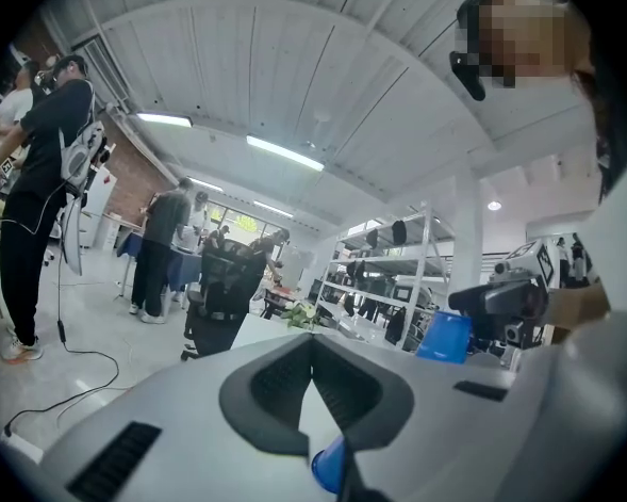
Compute the norm of the vector from pixel 164,240 to pixel 359,204.
A: 11.6 feet
B: 4.5 feet
C: 7.3 feet
A
Compared with pixel 311,207, is pixel 278,129 closer to the camera?
A: No
B: Yes
B
Given 5 feet, is pixel 403,335 nearer the camera than that?
A: No
B: Yes
B
What is the direct line distance between pixel 311,207 and pixel 278,129?
A: 8.0 feet
B: 4.3 feet
C: 2.3 feet
D: 15.0 feet
A
For this image, determine the depth of pixel 164,240.
A: 4.0 feet
B: 2.6 feet
C: 1.1 feet
D: 1.7 feet
A
Give me the range from the camera to pixel 359,204.
A: 11.6 feet
B: 7.5 feet
A
Estimate depth: pixel 332,217.
A: 9.3 feet
B: 14.8 feet
B
How far away from the viewer does pixel 172,161 sit?
A: 10.6 feet
B: 18.2 feet
A
